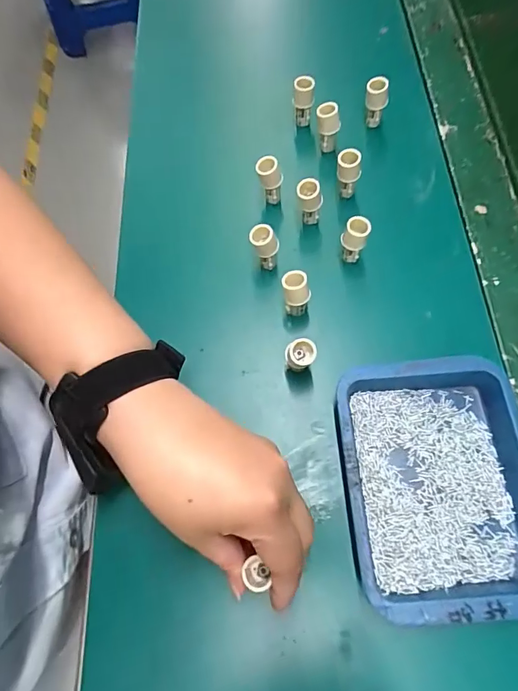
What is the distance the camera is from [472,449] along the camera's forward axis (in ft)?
0.952

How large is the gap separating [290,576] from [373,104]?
0.392 meters

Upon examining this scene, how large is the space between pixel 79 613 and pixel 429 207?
1.391ft

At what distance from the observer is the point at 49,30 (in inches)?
69.75

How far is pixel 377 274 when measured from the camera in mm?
354

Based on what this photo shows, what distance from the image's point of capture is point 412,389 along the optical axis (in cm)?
30.8

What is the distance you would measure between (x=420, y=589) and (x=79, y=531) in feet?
0.752

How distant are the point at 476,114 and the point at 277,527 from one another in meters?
0.421

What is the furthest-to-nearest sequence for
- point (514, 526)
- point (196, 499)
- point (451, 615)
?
point (514, 526) → point (451, 615) → point (196, 499)

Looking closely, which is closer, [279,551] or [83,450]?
[279,551]

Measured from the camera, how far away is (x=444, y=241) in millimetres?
354

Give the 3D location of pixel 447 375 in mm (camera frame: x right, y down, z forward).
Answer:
(133, 21, 294)

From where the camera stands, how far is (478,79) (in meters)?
0.424

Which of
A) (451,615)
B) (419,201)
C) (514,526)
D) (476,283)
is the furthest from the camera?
(419,201)

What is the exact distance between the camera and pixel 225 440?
22.6cm

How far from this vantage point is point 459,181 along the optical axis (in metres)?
0.376

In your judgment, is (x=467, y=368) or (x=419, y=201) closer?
(x=467, y=368)

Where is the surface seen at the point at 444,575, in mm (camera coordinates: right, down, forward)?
(116, 143, 259)

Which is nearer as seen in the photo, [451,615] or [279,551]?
[279,551]

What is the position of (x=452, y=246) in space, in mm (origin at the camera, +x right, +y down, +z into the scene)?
(164, -84, 353)

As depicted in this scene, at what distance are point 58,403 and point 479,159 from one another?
407 millimetres

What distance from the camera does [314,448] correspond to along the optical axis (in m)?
0.300

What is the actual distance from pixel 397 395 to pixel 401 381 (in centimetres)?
1.3
